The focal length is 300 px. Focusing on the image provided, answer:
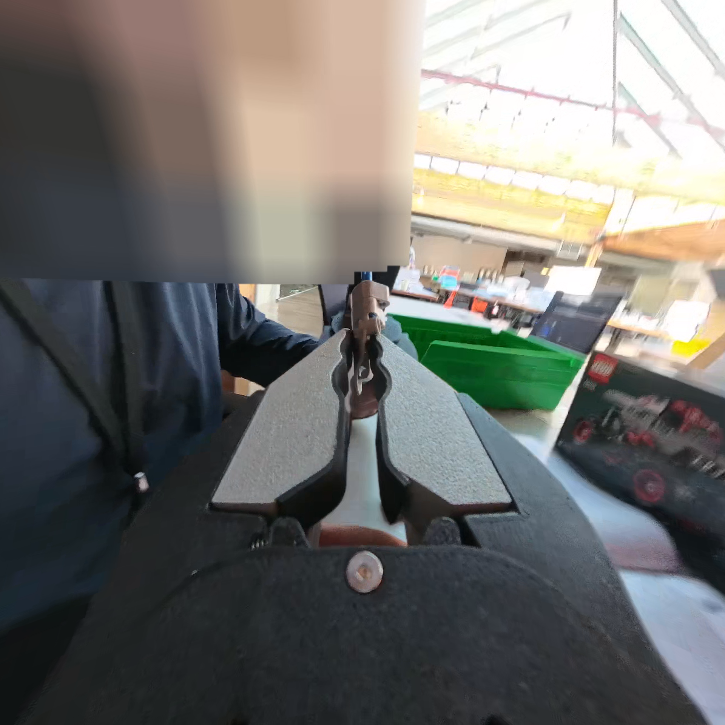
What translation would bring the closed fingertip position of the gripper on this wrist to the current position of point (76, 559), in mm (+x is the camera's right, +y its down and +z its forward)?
(-179, 138, 38)

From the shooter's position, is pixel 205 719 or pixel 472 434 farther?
pixel 472 434

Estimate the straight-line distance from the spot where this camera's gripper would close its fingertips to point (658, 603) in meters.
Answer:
0.255

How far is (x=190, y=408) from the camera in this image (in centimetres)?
30.1

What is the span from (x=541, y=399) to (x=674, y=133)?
682.7cm

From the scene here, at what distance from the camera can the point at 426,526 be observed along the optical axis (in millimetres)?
69

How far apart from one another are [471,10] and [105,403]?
20.967 feet

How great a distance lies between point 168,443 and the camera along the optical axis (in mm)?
272

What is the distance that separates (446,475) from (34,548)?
243 mm

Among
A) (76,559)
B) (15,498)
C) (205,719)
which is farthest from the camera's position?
(76,559)

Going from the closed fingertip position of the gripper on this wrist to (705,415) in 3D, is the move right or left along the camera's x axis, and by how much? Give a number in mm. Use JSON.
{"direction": "right", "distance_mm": 277}

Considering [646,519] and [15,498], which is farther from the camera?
[646,519]

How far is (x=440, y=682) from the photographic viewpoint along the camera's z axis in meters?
0.039

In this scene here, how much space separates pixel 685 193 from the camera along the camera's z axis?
4.613 m

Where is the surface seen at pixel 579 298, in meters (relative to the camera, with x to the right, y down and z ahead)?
(1.175, -0.345, 1.648)

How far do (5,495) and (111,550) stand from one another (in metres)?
0.079

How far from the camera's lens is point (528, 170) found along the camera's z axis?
15.863 feet

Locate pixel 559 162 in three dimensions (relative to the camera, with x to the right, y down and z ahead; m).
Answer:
(3.049, -3.102, 4.719)

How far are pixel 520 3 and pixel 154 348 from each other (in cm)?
639.1

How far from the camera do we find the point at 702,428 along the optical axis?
246 mm

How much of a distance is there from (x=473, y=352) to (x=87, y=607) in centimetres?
44.4

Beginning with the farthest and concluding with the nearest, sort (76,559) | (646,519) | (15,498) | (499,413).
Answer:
(499,413) → (646,519) → (76,559) → (15,498)

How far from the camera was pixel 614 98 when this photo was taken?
4294 millimetres

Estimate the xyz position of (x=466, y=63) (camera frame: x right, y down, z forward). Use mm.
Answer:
(1543, -4433, 4511)

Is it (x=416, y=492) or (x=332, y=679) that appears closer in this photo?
(x=332, y=679)

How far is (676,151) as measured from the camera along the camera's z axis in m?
4.590

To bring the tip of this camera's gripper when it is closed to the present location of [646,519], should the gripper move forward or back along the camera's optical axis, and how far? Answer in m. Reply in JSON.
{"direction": "forward", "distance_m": 0.098}
